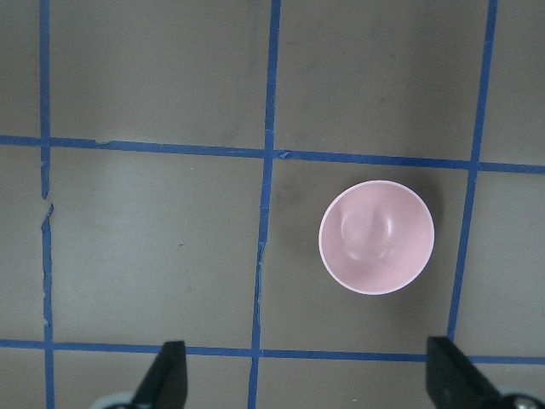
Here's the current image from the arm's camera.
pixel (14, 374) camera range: 46.7 cm.
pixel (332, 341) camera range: 47.8 cm.
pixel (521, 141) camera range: 45.0 cm.
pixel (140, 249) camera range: 45.1 cm.
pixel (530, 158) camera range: 45.3 cm.
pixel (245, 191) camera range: 44.6 cm.
